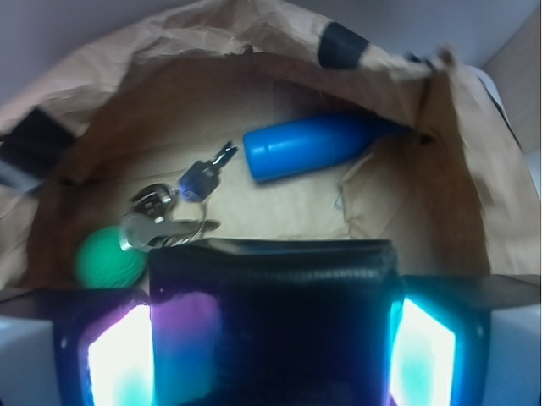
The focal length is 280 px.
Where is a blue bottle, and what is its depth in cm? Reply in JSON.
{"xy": [320, 141], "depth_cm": 18.6}
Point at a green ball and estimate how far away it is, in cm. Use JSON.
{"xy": [104, 266], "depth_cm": 16.5}
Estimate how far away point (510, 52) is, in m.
0.178
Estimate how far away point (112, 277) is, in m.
0.166
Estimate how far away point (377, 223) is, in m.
0.199
